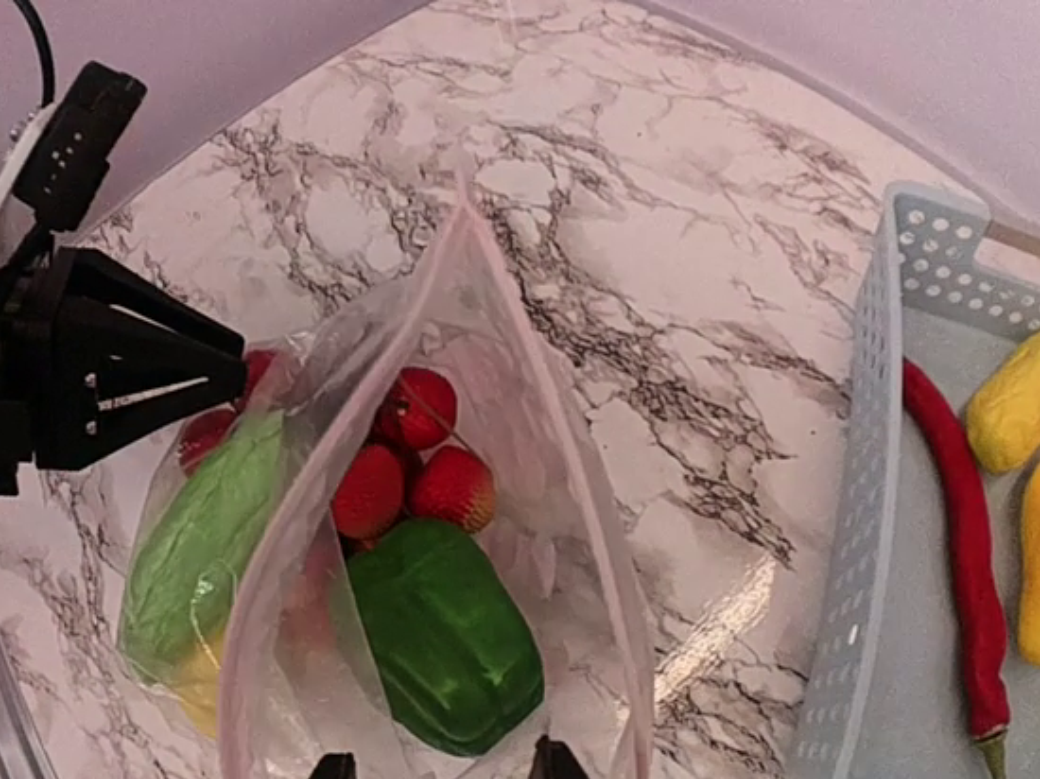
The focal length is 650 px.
Q1. From the camera's view, which side of the green toy pepper at pixel (449, 634) should you push, right or left, to slide it toward the red chili at pixel (978, 605)? Format: JSON
A1. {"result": "left"}

Q2. If something is placed just left of the green toy pepper at pixel (449, 634) in the picture, is it on the side of the green toy pepper at pixel (449, 634) that faces the red chili at pixel (978, 605)? Format: JSON
A2. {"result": "no"}

